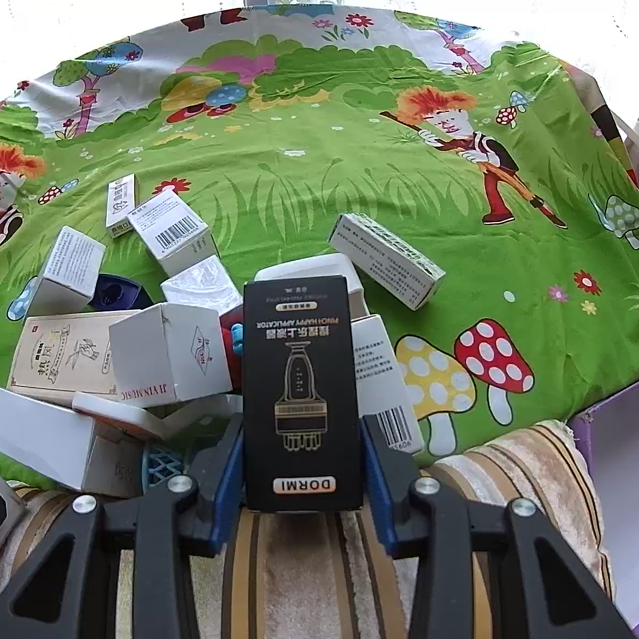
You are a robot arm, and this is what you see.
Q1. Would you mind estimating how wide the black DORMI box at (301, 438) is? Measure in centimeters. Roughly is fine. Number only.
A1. 4

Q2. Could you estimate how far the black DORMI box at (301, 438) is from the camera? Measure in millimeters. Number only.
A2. 103

